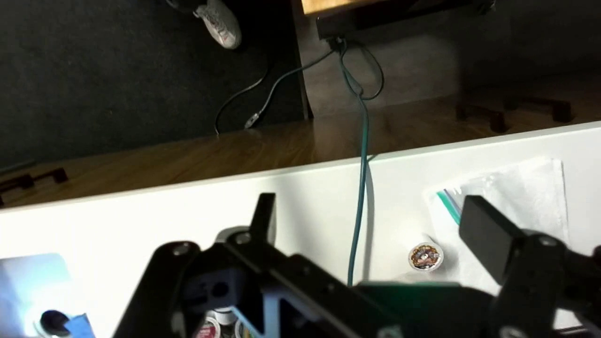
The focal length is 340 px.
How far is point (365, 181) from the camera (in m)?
0.520
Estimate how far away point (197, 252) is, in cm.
10.8
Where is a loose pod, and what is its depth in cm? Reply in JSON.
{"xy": [425, 256], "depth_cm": 49.8}
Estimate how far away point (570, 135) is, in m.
0.475
